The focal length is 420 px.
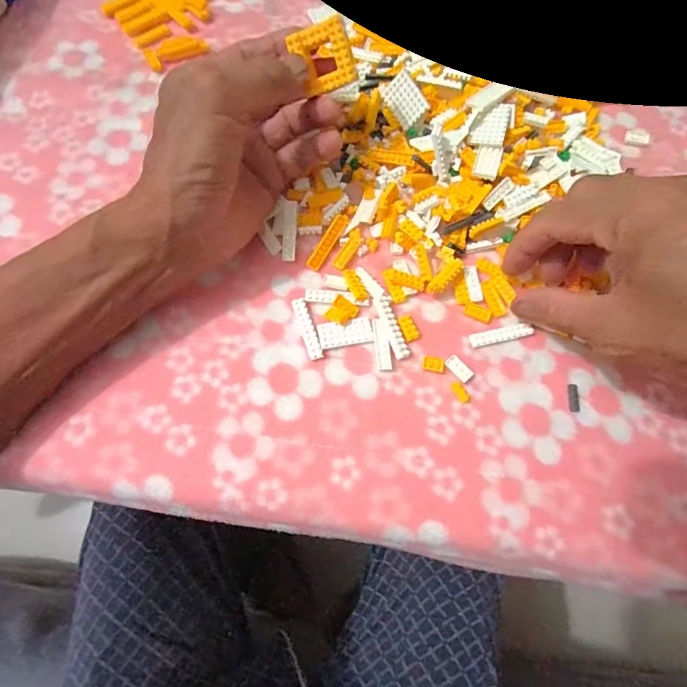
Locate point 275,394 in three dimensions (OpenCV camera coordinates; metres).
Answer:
(-0.039, 0.029, 0.242)

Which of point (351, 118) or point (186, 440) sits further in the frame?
point (351, 118)

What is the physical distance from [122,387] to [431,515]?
0.606 ft

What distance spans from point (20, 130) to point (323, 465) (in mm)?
334

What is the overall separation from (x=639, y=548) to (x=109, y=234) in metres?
0.313

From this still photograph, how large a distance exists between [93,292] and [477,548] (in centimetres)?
23.6

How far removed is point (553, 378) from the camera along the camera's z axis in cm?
25.3

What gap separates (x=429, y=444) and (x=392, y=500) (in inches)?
1.40

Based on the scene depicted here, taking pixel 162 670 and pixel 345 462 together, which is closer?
pixel 345 462

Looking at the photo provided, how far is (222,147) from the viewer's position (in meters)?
0.204

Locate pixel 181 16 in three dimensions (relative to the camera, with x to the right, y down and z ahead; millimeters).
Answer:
(-143, -288, 361)

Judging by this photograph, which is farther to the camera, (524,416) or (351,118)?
(351,118)

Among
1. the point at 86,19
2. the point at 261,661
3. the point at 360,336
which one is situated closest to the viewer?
the point at 360,336

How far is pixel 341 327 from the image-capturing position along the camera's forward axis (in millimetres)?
254

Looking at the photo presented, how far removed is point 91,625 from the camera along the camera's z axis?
38.9 cm

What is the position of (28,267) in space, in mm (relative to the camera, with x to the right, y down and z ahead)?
(-149, -36, 198)

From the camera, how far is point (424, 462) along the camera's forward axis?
233 millimetres

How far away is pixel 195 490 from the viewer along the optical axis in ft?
0.740

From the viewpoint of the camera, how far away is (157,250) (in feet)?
0.680

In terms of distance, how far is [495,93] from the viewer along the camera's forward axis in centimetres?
29.0

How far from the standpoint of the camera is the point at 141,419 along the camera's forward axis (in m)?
0.234

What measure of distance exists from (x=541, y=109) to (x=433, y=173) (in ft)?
0.358

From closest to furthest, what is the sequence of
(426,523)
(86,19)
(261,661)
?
(426,523)
(86,19)
(261,661)
